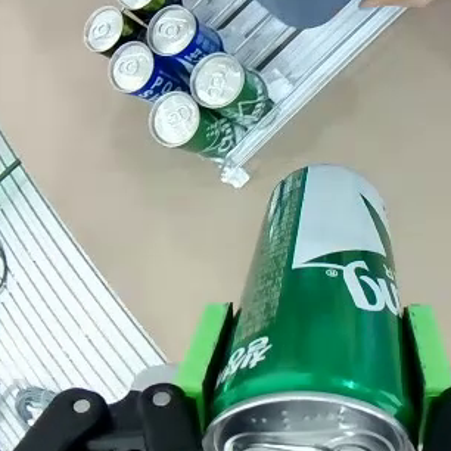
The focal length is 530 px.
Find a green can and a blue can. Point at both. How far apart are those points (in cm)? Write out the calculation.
Green can: at (179, 124), depth ~ 47.5 cm
Blue can: at (179, 39), depth ~ 48.2 cm
Gap in the image plane ~ 8.3 cm
Depth gap = 48.2 - 47.5 = 0.7 cm
Total distance = sqrt(gap in the image plane**2 + depth gap**2) = sqrt(8.3**2 + 0.7**2) = 8.3 cm
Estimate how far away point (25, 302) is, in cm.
82.9
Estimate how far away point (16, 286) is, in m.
0.83
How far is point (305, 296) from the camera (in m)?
0.13
